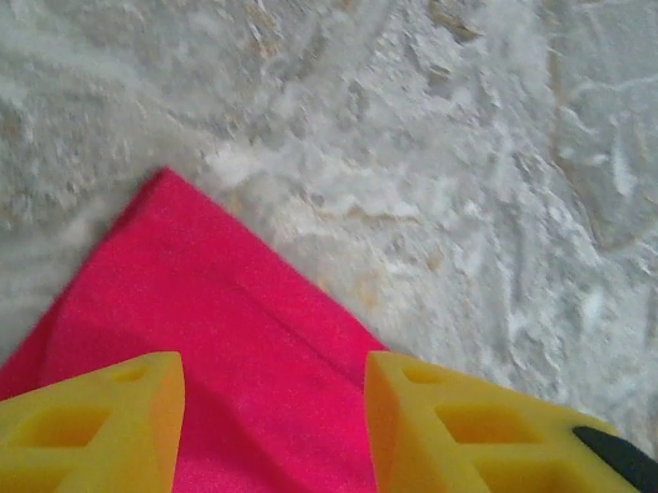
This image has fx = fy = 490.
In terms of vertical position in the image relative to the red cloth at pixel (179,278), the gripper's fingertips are further down.
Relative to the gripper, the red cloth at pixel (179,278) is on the left.
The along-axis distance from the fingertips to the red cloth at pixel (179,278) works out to 2.4 in.
